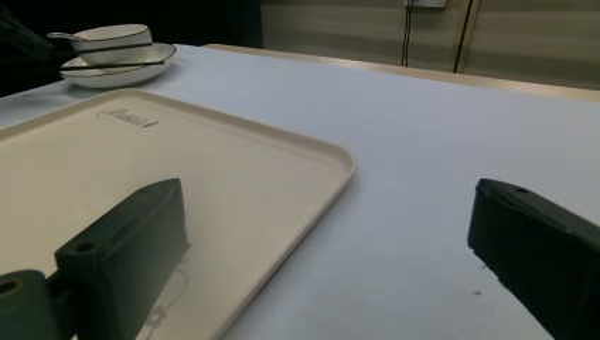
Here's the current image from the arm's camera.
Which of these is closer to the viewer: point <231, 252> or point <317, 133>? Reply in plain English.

That's point <231, 252>.

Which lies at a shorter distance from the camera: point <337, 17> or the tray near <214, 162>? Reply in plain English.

Going with the tray near <214, 162>.

